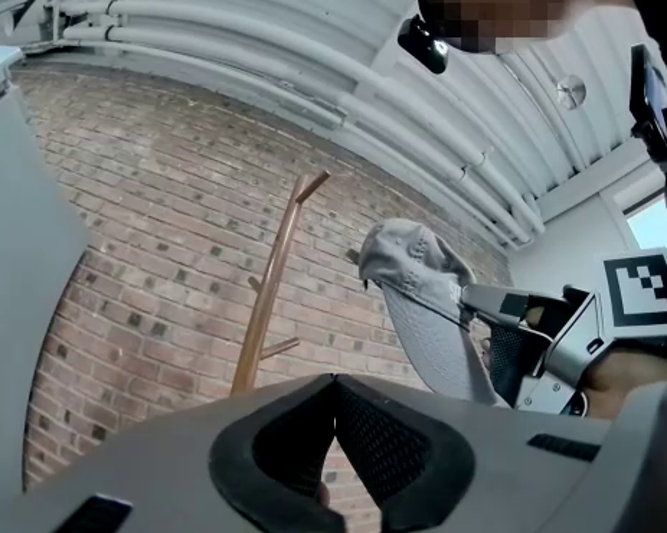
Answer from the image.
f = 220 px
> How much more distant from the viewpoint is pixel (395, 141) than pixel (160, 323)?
0.676m behind.
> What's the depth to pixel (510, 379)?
0.152m.
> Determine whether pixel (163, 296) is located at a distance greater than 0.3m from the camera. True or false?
True
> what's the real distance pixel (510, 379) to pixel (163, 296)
roughly 0.785m
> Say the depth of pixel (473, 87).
Estimated at 1.029m.
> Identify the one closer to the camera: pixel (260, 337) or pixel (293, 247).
Pixel (260, 337) is the nearer one.
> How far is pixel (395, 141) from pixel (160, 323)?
Estimated: 1.444m.
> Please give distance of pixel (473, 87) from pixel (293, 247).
It comes to 1.532m.
